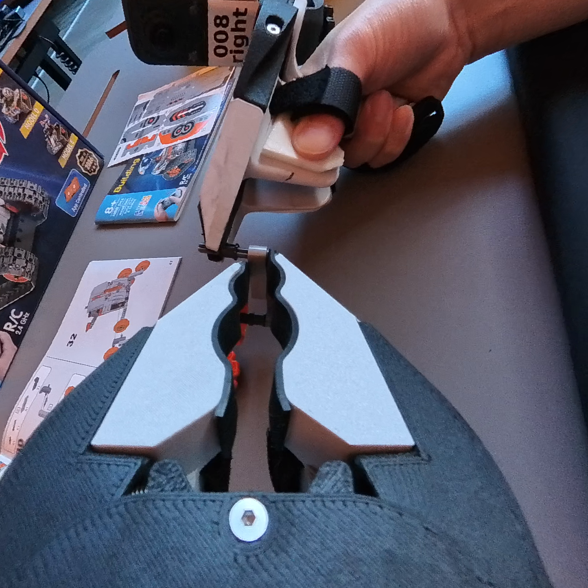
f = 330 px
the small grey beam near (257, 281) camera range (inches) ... 5.7
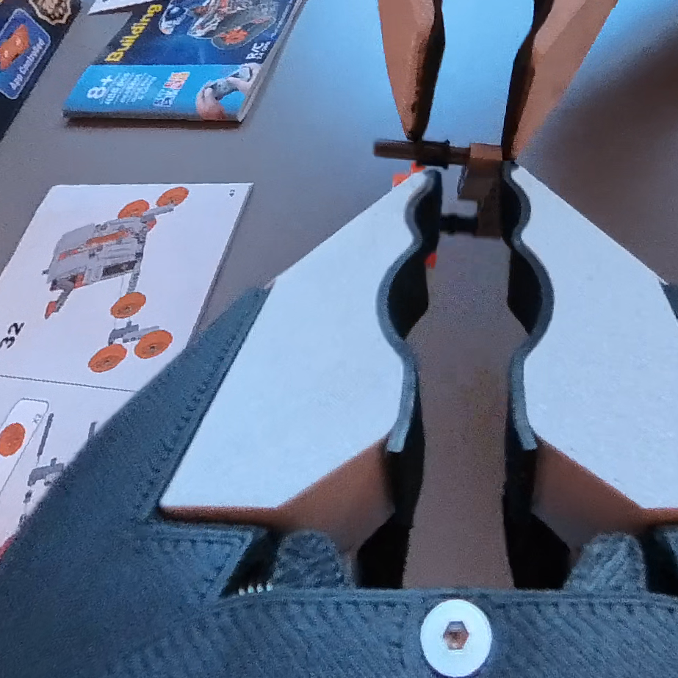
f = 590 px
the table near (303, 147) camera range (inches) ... 11.2
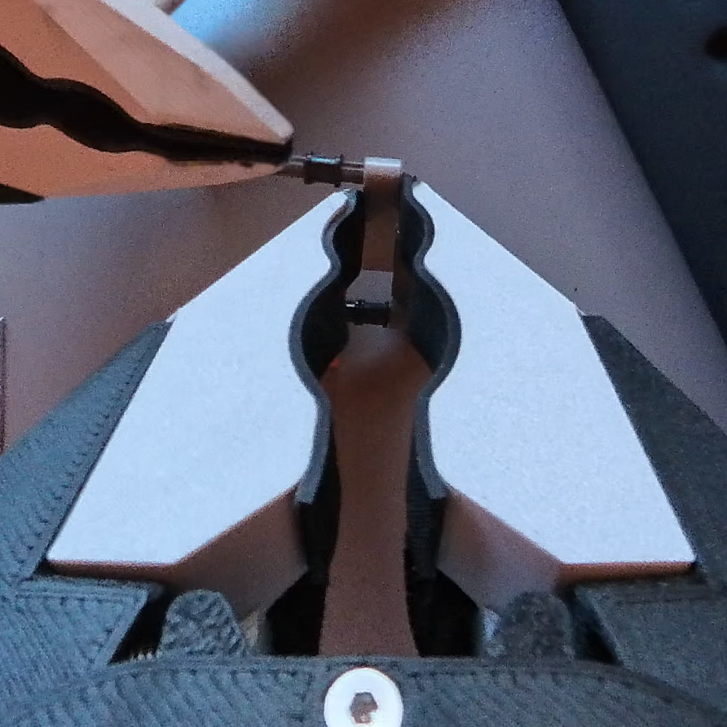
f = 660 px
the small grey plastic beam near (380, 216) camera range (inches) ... 5.5
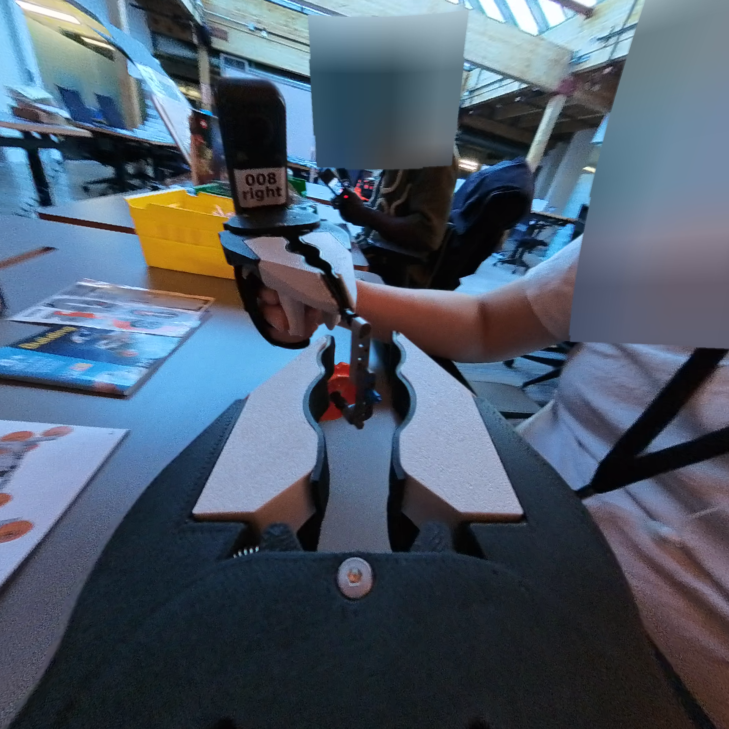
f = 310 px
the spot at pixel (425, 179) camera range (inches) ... 38.1
